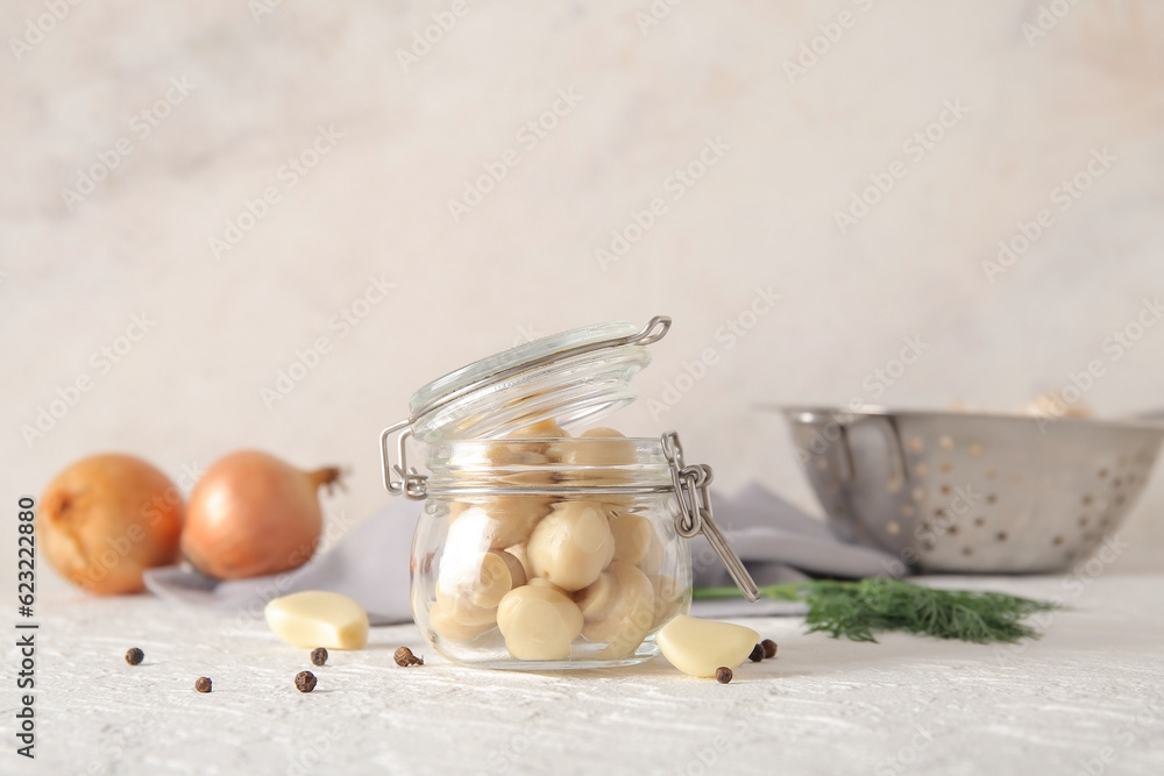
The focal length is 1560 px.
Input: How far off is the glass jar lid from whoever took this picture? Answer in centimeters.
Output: 50.8
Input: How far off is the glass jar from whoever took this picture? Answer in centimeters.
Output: 50.7
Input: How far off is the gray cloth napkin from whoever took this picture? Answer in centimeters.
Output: 70.2
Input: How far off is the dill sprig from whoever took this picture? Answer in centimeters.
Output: 60.7
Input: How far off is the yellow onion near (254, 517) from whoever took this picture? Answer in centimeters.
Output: 72.9
